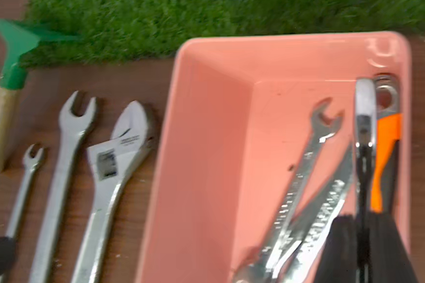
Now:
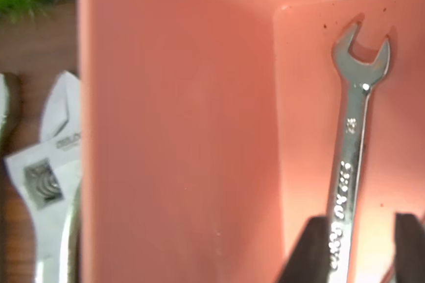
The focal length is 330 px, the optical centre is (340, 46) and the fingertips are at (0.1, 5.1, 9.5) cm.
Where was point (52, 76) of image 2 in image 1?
[125, 103]
